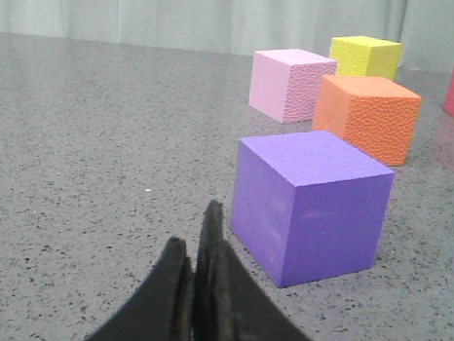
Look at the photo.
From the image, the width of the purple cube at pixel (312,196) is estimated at 8.2 cm.
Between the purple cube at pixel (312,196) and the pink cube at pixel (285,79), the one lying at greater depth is the pink cube.
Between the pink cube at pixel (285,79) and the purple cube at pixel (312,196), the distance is 25.7 cm.
